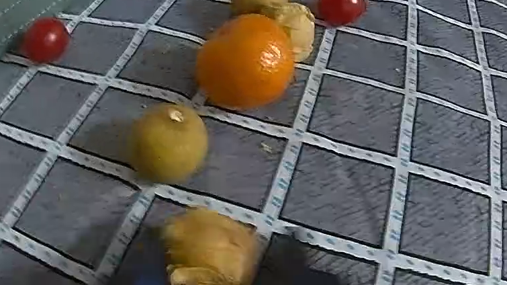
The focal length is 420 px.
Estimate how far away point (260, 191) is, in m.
0.141
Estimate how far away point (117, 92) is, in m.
0.172
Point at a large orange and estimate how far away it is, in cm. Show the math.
Position in the image: (246, 62)
Opposite edges: (197, 78), (291, 47)
Apparent size = sqrt((291 - 197)^2 + (78 - 47)^2) = 99 px
Real size ≈ 3.7 cm
Depth = focal length * real size / apparent size = 420 * 3.7 / 99 = 15.7 cm
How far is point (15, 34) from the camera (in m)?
0.196
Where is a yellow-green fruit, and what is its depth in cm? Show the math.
Position in the image: (168, 144)
Opposite edges: (168, 103), (168, 182)
Apparent size = 182 - 103 = 79 px
Real size ≈ 2.6 cm
Depth = focal length * real size / apparent size = 420 * 2.6 / 79 = 13.8 cm
